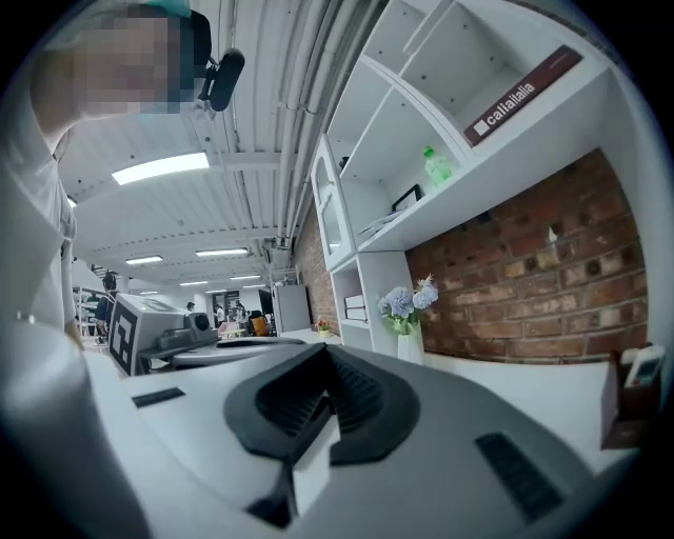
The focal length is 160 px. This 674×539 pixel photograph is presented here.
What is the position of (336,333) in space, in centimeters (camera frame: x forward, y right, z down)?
(168.7, 10.6, 71.5)

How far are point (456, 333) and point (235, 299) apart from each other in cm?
431.3

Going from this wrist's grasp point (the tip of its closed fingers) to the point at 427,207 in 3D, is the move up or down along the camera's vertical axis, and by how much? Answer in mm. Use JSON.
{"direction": "up", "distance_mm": 179}

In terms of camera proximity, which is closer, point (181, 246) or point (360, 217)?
point (360, 217)

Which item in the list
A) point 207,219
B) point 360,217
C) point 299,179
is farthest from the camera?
point 207,219

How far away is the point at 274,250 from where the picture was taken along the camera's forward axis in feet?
12.457

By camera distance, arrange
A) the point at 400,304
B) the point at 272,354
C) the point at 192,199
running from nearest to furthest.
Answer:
1. the point at 272,354
2. the point at 400,304
3. the point at 192,199

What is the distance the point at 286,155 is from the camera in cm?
133.7

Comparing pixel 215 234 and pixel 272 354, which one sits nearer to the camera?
pixel 272 354

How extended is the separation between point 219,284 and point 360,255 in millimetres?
4193

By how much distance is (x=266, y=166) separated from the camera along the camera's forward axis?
1625mm

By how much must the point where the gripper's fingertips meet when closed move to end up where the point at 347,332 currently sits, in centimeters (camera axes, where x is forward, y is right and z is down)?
(62.3, 10.3, 25.2)

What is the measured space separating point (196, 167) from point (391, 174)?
176.7cm

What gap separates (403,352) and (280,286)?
2.516 meters

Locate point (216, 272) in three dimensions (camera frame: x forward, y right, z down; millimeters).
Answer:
(3586, -2814, 84)

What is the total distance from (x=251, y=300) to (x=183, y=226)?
7.596 feet

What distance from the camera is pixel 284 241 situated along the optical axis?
3.465 meters

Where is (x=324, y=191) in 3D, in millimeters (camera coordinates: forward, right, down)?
(768, -10, -400)

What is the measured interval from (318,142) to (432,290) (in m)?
1.580

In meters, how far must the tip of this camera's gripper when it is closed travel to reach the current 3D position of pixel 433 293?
0.374

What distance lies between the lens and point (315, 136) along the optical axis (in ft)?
4.209

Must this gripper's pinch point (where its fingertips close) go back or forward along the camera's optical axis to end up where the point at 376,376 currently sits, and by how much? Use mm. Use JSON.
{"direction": "back", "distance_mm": 42}

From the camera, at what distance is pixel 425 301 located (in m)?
0.346

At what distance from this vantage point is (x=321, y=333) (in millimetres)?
1592

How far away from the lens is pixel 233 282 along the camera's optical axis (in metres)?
3.711

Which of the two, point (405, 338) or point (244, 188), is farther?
point (244, 188)

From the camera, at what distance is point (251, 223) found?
3.064 meters
